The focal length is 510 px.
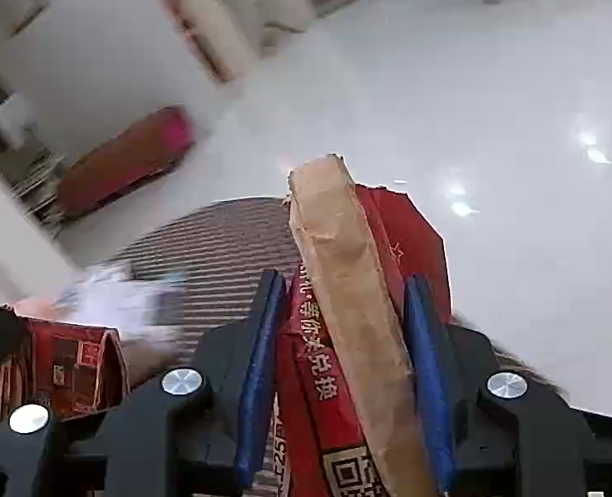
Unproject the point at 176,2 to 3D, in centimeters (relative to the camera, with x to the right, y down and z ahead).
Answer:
(-115.7, -207.1, 397.7)

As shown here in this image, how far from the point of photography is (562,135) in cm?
142.6

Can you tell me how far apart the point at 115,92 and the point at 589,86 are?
123.81 inches

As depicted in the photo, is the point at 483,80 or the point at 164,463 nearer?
the point at 164,463

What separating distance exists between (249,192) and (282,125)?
0.64 m

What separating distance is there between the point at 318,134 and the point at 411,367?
8.028 ft

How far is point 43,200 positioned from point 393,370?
437.2cm

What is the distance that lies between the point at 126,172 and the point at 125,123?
422mm

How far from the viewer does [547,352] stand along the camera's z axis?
980 millimetres

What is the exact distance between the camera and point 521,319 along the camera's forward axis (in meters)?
1.08

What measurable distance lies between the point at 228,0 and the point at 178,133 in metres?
1.72

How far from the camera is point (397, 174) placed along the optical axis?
181.9cm

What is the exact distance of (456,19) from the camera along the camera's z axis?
264.3 centimetres

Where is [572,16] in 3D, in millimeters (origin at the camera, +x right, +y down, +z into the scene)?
(1206, -1017, 1923)

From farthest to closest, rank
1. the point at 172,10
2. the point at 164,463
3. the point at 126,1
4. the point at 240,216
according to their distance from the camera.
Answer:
the point at 172,10, the point at 126,1, the point at 240,216, the point at 164,463

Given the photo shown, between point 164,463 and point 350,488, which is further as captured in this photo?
point 350,488

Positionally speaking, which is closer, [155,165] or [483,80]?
[483,80]

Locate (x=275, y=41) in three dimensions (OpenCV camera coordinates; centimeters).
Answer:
(-30.8, -195.4, 460.0)

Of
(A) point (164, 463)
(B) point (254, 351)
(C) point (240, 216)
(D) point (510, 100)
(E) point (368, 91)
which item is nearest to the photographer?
(A) point (164, 463)

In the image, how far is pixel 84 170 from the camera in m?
3.56

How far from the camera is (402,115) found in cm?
214.2

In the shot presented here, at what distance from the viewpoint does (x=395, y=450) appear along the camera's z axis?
10.1cm

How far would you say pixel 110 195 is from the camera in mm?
3627
